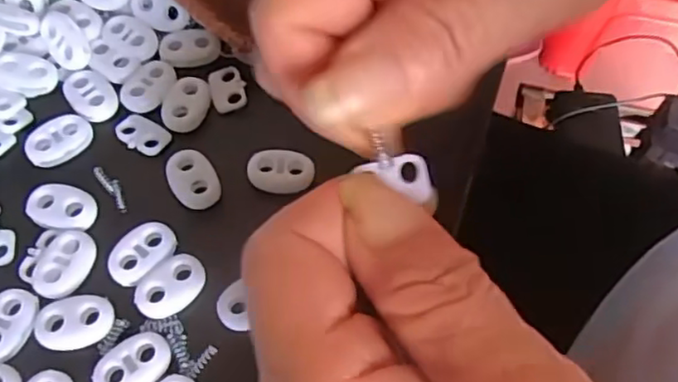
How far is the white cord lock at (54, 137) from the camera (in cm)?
22.5
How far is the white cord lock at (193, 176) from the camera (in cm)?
21.9
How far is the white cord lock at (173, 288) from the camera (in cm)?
20.1
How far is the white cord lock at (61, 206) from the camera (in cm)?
21.3
